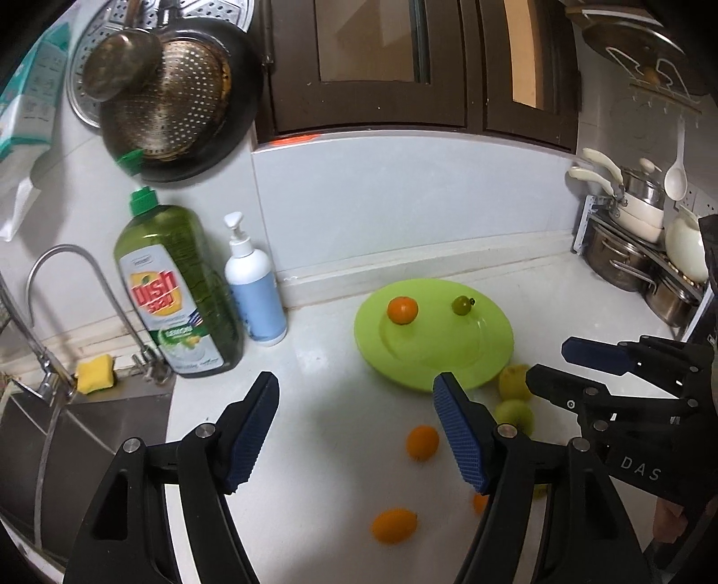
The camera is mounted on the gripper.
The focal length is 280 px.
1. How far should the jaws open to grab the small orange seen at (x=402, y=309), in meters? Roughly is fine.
0.04
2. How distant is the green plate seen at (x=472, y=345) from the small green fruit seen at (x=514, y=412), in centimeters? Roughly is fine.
14
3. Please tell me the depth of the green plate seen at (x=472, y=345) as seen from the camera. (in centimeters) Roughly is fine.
35
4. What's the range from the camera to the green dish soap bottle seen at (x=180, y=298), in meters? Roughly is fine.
0.26
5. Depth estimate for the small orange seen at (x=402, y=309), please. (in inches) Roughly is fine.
15
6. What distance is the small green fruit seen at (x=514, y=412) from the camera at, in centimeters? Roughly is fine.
22
